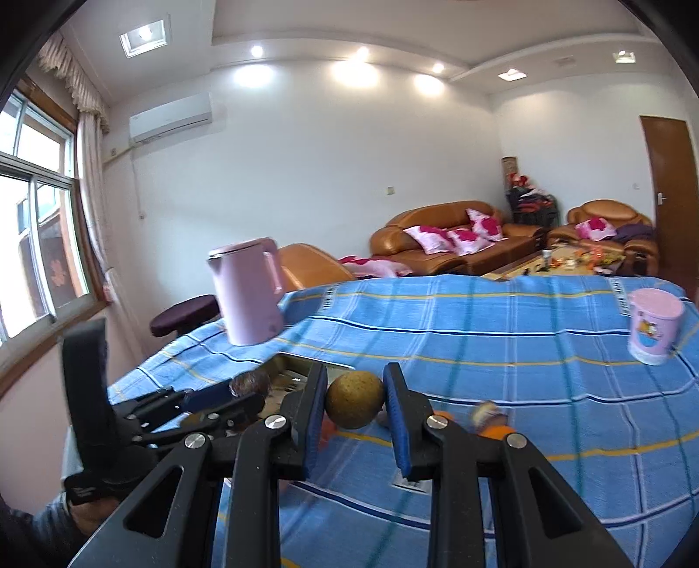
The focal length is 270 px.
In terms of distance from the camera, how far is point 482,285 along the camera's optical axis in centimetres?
45.1

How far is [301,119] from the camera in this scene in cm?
217.8

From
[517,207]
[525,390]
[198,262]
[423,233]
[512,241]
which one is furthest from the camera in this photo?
[517,207]

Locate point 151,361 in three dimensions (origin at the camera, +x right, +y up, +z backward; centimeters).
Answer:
(-45.3, -13.7, -47.0)

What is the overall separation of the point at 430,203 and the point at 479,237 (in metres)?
0.818

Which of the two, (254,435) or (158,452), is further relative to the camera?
(158,452)

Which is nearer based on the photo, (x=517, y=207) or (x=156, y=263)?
(x=156, y=263)

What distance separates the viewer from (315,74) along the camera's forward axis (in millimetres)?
2091

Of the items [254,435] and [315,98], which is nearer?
[254,435]

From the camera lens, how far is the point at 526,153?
3125 mm

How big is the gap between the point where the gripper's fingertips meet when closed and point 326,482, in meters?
0.162

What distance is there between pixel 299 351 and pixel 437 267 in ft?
5.790

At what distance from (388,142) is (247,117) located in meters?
1.548

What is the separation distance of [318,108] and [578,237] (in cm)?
319.4

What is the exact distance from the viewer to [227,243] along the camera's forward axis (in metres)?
2.152

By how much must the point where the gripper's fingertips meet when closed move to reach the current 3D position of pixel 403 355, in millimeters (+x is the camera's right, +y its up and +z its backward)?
(76, -47, -272)

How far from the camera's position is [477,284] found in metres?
0.459

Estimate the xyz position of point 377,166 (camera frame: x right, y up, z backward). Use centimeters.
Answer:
(26.6, 145.5, -263.5)

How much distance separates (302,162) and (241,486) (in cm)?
266.5

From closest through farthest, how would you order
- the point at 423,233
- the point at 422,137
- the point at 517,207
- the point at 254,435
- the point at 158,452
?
the point at 254,435, the point at 158,452, the point at 423,233, the point at 422,137, the point at 517,207

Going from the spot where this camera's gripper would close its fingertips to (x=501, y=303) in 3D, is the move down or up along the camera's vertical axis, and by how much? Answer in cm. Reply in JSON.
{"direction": "up", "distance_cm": 3.3}

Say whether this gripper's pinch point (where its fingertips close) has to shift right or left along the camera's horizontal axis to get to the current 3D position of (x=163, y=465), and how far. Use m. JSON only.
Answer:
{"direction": "left", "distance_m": 0.054}

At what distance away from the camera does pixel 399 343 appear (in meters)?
0.438

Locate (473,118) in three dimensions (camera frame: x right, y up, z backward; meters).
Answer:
(1.848, 2.790, -3.100)

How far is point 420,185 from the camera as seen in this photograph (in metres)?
2.913

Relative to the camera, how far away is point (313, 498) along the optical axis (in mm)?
196

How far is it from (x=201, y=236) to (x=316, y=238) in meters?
1.088
